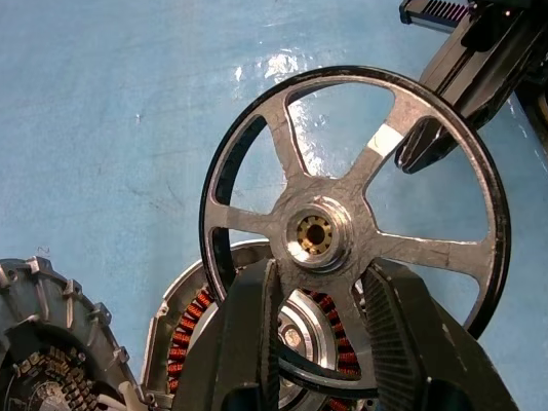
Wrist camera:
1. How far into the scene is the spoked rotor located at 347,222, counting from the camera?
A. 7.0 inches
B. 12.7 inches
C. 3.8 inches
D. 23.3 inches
C. 3.8 inches
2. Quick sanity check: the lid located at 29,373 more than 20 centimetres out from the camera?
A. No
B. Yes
A. No
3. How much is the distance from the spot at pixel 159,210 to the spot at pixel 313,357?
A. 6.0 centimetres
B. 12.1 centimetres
B. 12.1 centimetres
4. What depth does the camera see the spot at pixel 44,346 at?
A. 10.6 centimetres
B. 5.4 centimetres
A. 10.6 centimetres
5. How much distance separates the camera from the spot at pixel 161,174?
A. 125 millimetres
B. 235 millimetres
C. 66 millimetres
B. 235 millimetres
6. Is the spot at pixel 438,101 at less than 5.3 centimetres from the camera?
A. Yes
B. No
B. No
